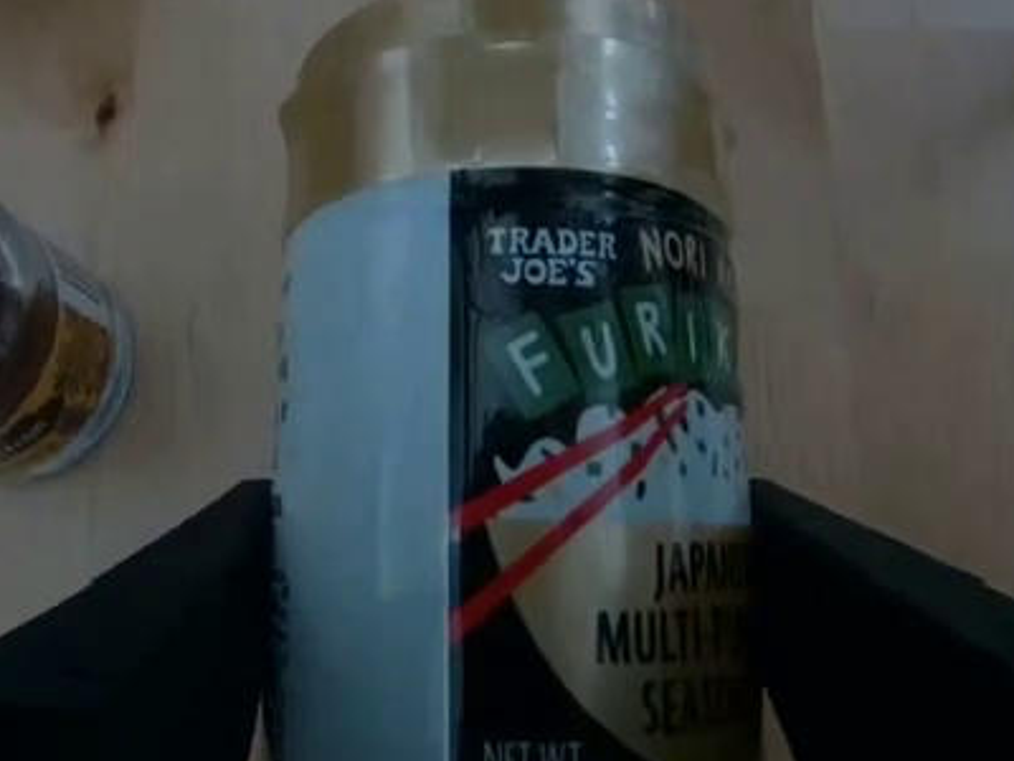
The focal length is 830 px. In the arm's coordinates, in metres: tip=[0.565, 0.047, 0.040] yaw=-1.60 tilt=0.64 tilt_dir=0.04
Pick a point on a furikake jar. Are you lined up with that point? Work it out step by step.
Furikake jar: at (498, 465)
Spot straight below the gripper: (509, 514)
Offset right in the image ≈ -0.002 m
Offset up in the image ≈ 0.001 m
Image right, in the arm's axes = (cos(yaw), sin(yaw)) = (cos(-1.60), sin(-1.60)) = (-0.029, -1.000)
Image up, in the arm's axes = (-sin(yaw), cos(yaw)) = (1.000, -0.029)
Move = offset right · image right + offset up · image up = -0.002 · (-0.029, -1.000) + 0.001 · (1.000, -0.029) = (0.001, 0.002) m
Target = tip + move = (0.565, 0.047) + (0.001, 0.002) = (0.566, 0.049) m
Distance to move = √(0.001² + 0.002²) = 0.002 m
Lined up (within 0.02 m)? 0.002 < 0.02, so yes
